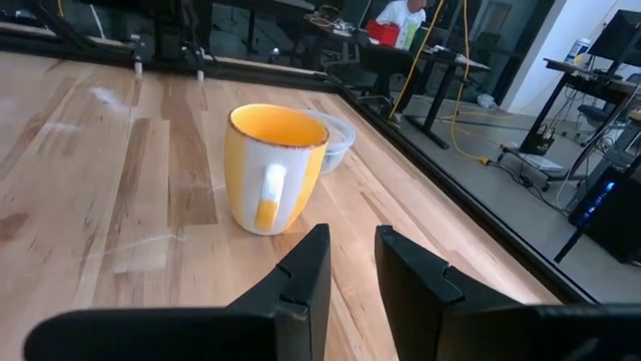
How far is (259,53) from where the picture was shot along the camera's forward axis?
11.101 ft

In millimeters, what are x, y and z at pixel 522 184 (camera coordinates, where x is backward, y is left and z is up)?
(-2955, -1790, -23)

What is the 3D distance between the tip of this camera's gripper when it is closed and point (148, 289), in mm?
199

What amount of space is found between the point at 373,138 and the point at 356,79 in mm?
2888

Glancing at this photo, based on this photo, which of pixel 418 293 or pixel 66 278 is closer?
pixel 418 293

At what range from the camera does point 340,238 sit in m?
0.340

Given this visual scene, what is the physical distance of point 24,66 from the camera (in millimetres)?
494

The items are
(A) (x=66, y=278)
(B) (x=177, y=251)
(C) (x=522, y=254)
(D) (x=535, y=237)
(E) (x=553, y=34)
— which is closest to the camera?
(A) (x=66, y=278)

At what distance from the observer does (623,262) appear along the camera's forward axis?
2.226 m

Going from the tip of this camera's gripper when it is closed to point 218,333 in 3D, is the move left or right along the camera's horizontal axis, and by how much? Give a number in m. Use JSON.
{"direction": "left", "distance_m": 0.023}

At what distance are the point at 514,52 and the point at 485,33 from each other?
534 mm

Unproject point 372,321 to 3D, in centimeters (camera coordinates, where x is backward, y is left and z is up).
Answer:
(-26.1, -3.7, -11.3)

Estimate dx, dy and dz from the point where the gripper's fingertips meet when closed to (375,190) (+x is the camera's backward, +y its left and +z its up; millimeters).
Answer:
(-332, -55, 7)

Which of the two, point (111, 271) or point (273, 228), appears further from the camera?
point (273, 228)

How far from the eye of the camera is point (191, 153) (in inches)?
15.83

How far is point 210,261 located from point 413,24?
2744mm

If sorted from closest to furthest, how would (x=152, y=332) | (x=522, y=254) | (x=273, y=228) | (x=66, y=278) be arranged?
(x=152, y=332) < (x=66, y=278) < (x=273, y=228) < (x=522, y=254)

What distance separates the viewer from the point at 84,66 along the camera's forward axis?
0.554 metres

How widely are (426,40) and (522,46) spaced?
260.5 cm

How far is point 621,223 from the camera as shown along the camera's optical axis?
2250 millimetres

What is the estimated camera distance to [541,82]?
4.451 m

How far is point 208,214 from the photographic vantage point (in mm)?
319

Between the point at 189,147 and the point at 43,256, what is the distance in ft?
0.677

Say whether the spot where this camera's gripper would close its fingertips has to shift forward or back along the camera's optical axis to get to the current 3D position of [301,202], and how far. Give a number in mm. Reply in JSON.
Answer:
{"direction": "forward", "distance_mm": 184}

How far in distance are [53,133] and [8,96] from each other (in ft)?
0.376

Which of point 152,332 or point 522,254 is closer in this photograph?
point 152,332

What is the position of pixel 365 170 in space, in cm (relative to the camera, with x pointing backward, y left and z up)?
(-48.4, -5.7, 1.6)
